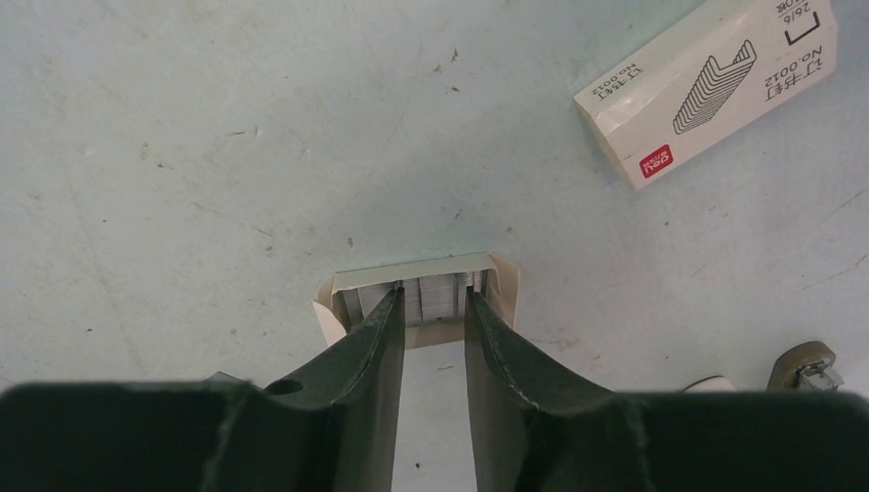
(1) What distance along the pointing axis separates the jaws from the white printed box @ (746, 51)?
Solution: 18 millimetres.
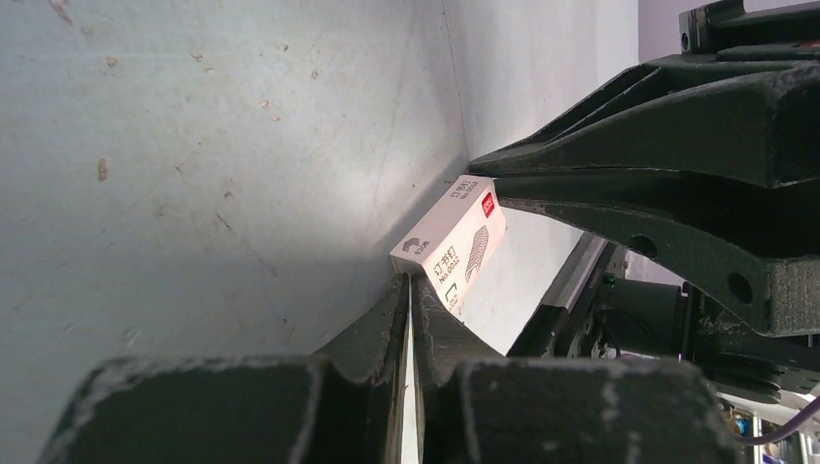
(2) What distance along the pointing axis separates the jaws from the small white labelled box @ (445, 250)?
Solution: 7 millimetres.
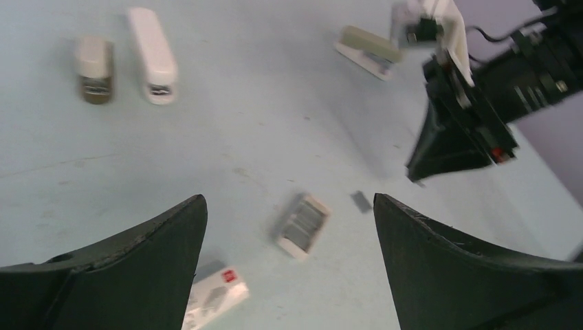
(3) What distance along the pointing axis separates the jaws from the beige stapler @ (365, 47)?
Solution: 354 millimetres.
